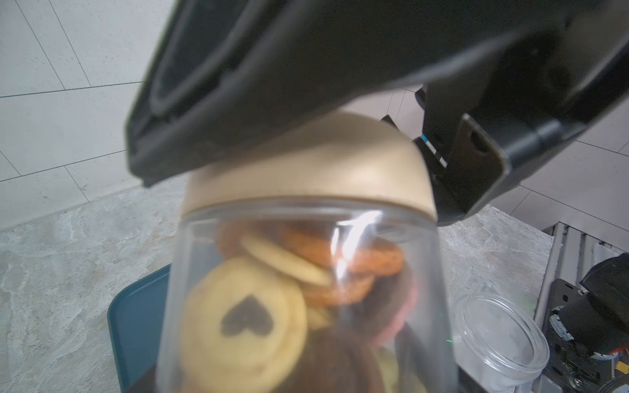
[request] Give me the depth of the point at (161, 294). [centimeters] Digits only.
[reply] 32.5
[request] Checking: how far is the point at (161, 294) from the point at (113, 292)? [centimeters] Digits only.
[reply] 7.1
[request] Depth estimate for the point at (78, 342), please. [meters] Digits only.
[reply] 0.277
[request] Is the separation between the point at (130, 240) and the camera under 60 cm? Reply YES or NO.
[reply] YES.
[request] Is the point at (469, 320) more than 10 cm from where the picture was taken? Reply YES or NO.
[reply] YES.
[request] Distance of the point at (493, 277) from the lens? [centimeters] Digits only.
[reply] 40.4
